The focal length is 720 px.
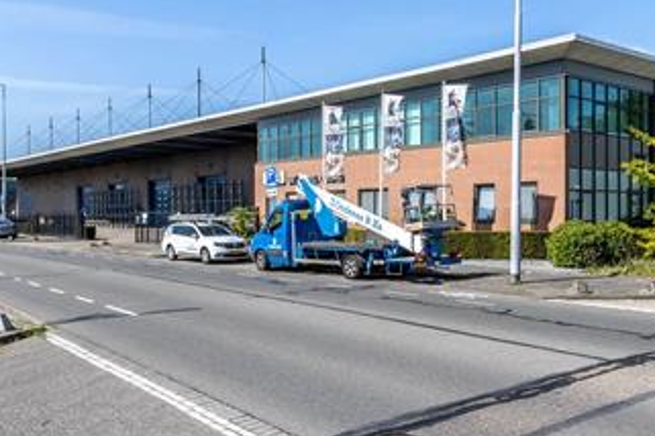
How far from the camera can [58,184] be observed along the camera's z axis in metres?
78.1

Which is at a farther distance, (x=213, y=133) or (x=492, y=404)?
(x=213, y=133)

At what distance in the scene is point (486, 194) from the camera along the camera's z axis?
31.5 meters

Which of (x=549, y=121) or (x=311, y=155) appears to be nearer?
(x=549, y=121)

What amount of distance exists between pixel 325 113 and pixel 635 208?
14422 millimetres

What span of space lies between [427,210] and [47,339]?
1376 cm

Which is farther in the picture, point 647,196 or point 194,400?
point 647,196

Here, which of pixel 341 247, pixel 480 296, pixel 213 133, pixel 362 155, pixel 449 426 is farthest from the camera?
pixel 213 133

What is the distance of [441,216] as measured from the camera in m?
22.4

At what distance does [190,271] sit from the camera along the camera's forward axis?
2436 centimetres

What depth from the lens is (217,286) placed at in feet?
62.7

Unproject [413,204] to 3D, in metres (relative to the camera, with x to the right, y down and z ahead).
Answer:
(3.10, -0.49, 26.61)

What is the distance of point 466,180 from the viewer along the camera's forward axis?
32.3m

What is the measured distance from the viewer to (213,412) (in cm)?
673

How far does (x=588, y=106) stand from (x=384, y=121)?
8.43m

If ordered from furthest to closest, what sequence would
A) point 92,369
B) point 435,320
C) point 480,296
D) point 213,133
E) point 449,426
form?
point 213,133 → point 480,296 → point 435,320 → point 92,369 → point 449,426

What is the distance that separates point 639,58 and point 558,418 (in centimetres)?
2739

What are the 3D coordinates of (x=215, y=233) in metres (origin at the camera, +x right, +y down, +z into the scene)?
(-4.76, 0.64, 30.23)

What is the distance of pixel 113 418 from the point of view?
254 inches

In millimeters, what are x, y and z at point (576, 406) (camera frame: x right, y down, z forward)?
(2346, 1786, 7011)

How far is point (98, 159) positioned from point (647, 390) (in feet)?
209

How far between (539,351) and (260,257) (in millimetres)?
15781

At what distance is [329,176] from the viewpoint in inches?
1256
